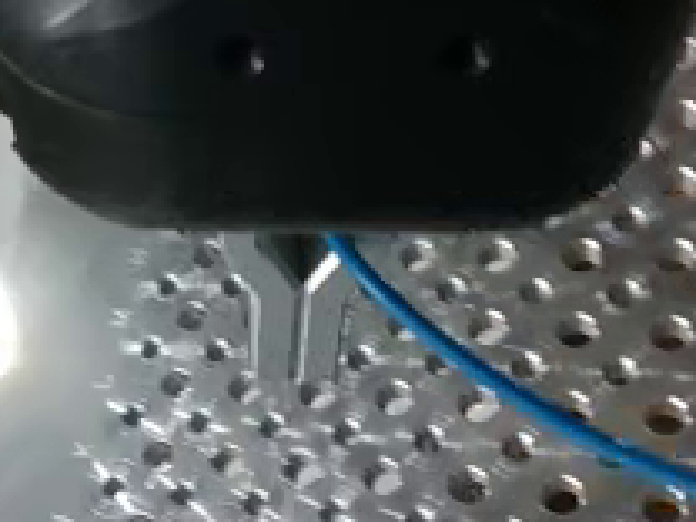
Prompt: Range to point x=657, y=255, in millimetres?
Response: Its depth is about 246 millimetres.

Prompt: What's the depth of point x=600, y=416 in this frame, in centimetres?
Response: Roughly 22.9 centimetres from the viewpoint.

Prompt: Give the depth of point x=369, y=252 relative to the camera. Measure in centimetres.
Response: Roughly 26.8 centimetres from the viewpoint.

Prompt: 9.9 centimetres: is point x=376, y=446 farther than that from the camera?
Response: yes

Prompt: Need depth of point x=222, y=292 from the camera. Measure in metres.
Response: About 0.274 metres from the camera.

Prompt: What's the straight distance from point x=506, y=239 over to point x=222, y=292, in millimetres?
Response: I'd say 76 millimetres.

